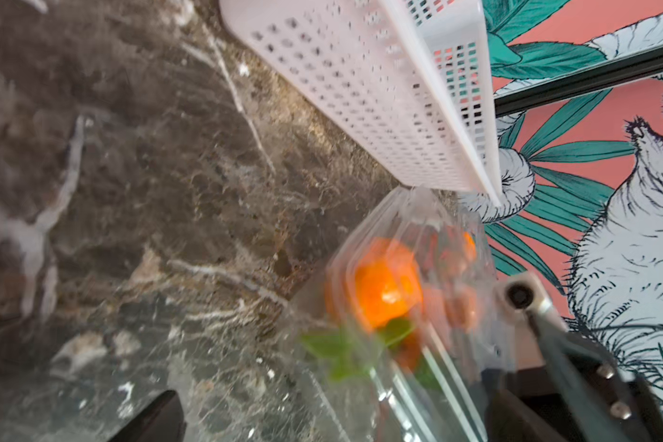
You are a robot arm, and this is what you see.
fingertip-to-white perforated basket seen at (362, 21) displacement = Right 1.5cm, up 10.0cm, forward 11.2cm
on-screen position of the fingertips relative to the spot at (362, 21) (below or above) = Below
